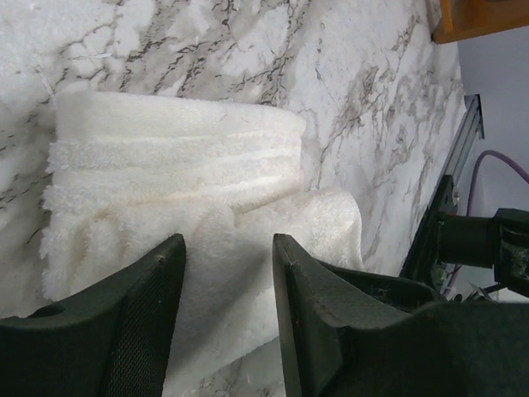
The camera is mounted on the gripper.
**Question:** In this image, how far are the gripper's fingertips from the towel at pixel (x=170, y=165)?
1. 1.1 cm 2. 3.9 cm 3. 2.1 cm 4. 0.6 cm
**Answer:** 2.

